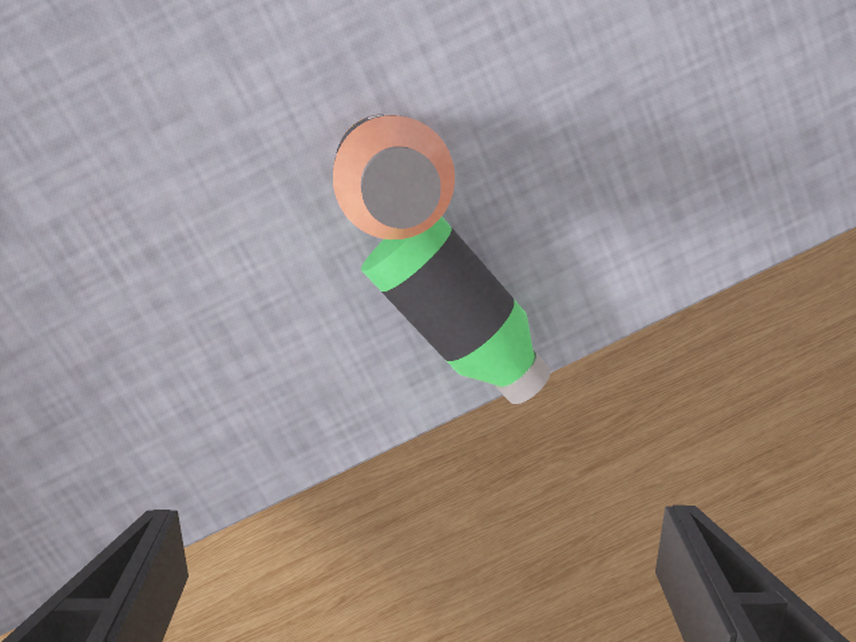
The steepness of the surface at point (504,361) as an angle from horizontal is 28°.
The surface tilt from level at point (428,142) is 63°.
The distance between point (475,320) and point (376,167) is 12.8 centimeters.
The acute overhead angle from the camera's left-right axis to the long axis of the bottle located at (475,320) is 49°.
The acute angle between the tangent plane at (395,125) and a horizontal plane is 63°.
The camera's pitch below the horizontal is 73°.
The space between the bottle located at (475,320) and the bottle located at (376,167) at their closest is 0.5 centimeters.
